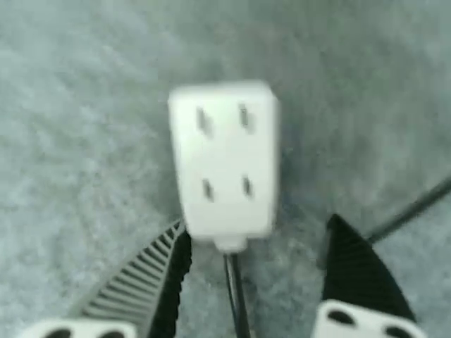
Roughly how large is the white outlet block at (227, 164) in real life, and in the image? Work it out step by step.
True size ≈ 5.6 cm
Opposite edges: (222, 84), (234, 251)
Size in the image = sqrt((234 - 222)^2 + (251 - 84)^2) = 167 px
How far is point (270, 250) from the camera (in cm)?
12.9
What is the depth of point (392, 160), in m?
0.120
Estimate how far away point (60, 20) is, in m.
0.098
